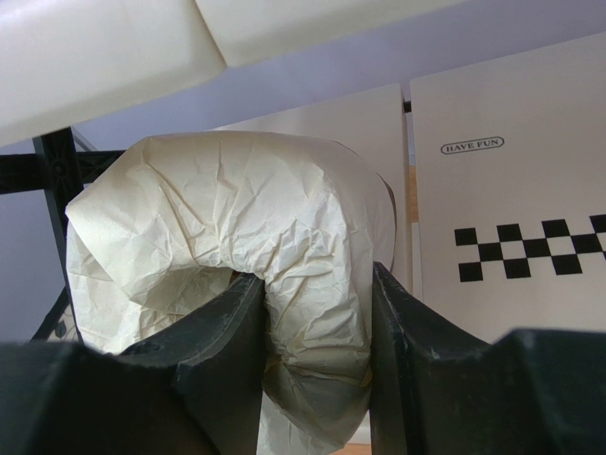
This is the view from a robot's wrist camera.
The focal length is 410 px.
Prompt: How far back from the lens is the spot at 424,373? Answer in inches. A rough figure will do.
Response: It's 2 inches away.

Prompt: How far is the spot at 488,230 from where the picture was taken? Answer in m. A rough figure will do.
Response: Close to 0.24 metres.

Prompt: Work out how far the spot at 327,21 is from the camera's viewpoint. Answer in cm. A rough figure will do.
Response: It's 6 centimetres away.

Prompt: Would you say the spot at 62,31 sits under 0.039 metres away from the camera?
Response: no

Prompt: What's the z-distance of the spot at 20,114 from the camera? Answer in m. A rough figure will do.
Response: Somewhere near 0.09 metres.

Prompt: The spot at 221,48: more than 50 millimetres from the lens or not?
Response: yes

